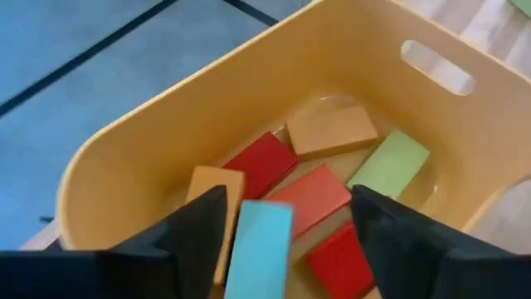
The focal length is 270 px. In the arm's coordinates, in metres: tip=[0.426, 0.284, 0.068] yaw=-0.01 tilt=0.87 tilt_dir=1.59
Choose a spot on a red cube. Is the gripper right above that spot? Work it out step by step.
Red cube: at (336, 260)
Spot straight below the gripper: (288, 222)
Offset right in the image: about 0.027 m
Offset up in the image: about -0.016 m
Image right, in the arm's axes = (cos(yaw), sin(yaw)) = (cos(-0.01), sin(-0.01)) = (1.000, -0.010)
Image up, in the arm's axes = (-sin(yaw), cos(yaw)) = (0.010, 1.000)
Move = offset right * image right + offset up * image up = 0.027 * (1.000, -0.010) + (-0.016) * (0.010, 1.000) = (0.027, -0.016) m
Target = tip + move = (0.426, 0.284) + (0.027, -0.016) = (0.453, 0.268) m
Length of the move = sqrt(0.027^2 + (-0.016)^2) = 0.031 m
Lined up (within 0.02 m)? 0.031 >= 0.02, so no
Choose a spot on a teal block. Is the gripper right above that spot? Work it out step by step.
Teal block: at (260, 249)
Spot straight below the gripper: (288, 222)
Offset right in the image: about -0.015 m
Offset up in the image: about -0.013 m
Image right, in the arm's axes = (cos(yaw), sin(yaw)) = (cos(-0.01), sin(-0.01)) = (1.000, -0.010)
Image up, in the arm's axes = (-sin(yaw), cos(yaw)) = (0.010, 1.000)
Move = offset right * image right + offset up * image up = -0.015 * (1.000, -0.010) + (-0.013) * (0.010, 1.000) = (-0.015, -0.013) m
Target = tip + move = (0.426, 0.284) + (-0.015, -0.013) = (0.411, 0.271) m
Length of the move = sqrt((-0.015)^2 + (-0.013)^2) = 0.01985 m
Lined up (within 0.02 m)? 0.01985 < 0.02, so yes
